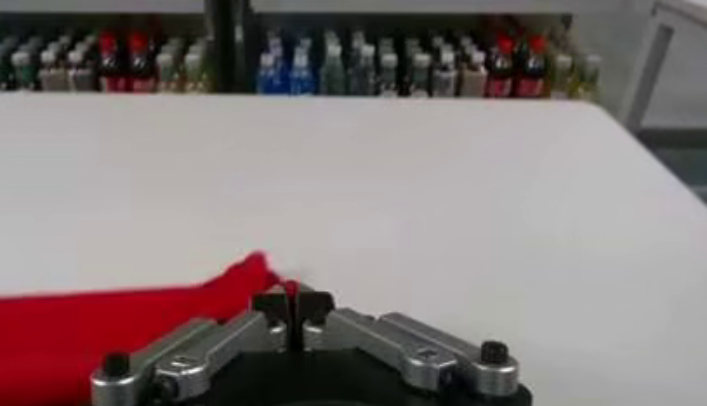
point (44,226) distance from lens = 42cm
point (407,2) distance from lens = 134cm
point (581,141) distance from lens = 59cm
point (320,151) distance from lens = 54cm
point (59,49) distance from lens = 139cm
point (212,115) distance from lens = 59cm
